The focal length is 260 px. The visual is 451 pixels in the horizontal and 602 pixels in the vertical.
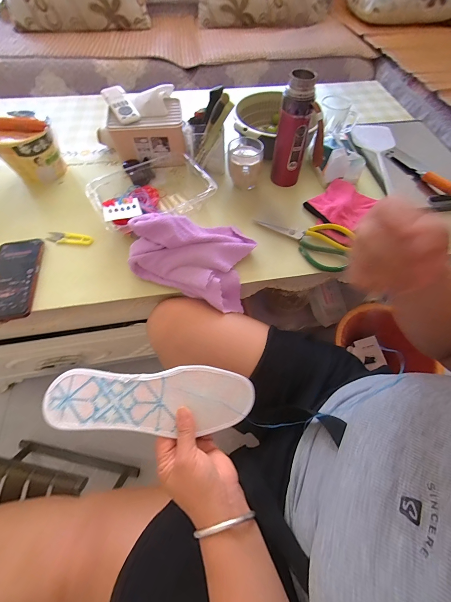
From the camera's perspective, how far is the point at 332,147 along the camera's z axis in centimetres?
53.5

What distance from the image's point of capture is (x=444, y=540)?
187 mm

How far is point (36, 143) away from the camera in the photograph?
540 mm

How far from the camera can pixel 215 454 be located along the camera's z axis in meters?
0.35

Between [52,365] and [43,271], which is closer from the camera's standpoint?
[43,271]

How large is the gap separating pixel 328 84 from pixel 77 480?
4.218 feet

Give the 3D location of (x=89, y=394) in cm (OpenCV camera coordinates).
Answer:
(-16.1, 11.0, 34.1)

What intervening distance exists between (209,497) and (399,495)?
0.18 meters

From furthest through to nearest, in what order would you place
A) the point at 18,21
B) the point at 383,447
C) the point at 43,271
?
the point at 18,21 > the point at 43,271 > the point at 383,447

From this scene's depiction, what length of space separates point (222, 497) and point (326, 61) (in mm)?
1715

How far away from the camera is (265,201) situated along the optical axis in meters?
0.59

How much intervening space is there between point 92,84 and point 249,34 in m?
0.81

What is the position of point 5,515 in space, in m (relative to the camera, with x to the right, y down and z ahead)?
(-0.363, 0.352, 0.503)

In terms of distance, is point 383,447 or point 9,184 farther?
point 9,184

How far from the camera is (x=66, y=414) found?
33.7cm

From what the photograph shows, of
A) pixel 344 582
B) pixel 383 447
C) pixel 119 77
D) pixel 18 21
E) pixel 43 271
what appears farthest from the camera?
pixel 18 21

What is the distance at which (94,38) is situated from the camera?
1.19 m

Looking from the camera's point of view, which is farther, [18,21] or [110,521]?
[18,21]

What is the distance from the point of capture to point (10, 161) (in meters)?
0.56

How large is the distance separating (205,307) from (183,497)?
0.25 m

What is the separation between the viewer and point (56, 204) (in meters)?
0.60

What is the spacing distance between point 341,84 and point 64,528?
1330mm

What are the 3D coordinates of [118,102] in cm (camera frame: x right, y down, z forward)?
(-24.1, -45.1, 56.4)
